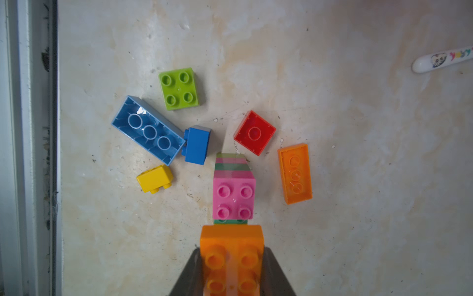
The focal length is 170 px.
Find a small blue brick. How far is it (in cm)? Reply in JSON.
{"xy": [197, 134], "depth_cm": 15.9}
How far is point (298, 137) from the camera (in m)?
0.199
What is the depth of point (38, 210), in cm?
19.9
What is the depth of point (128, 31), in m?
0.163
